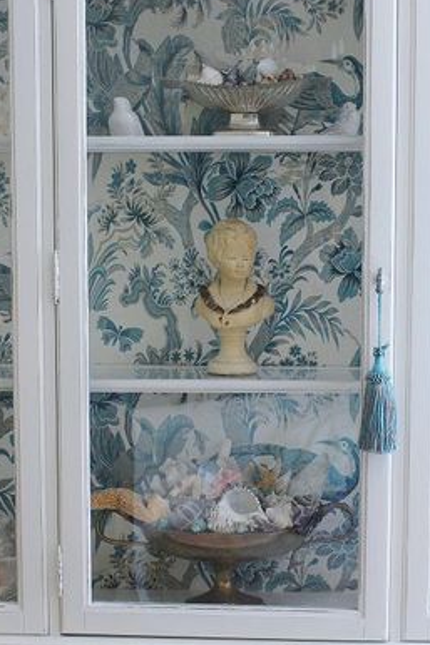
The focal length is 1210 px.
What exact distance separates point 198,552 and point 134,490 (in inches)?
6.4

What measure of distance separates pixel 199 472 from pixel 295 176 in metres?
0.56

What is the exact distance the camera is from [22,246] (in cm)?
212

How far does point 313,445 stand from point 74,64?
781mm

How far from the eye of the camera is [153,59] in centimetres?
218

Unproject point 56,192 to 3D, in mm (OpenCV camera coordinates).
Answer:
(-274, -222, 2117)

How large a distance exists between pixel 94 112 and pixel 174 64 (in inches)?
6.7

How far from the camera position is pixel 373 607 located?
2097 mm

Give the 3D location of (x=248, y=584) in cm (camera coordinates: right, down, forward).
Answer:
(6, 47, 216)

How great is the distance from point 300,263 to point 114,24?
53cm

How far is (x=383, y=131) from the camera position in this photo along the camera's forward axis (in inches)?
82.0

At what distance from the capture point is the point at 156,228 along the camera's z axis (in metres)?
2.19

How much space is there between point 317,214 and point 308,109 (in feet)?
0.60

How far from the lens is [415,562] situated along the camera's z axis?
2097mm

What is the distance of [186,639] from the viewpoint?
2122 mm

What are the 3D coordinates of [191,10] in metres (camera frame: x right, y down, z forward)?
(-0.04, -0.55, 2.18)

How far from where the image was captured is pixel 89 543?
7.01 ft

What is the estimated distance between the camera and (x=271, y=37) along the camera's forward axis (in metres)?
2.17
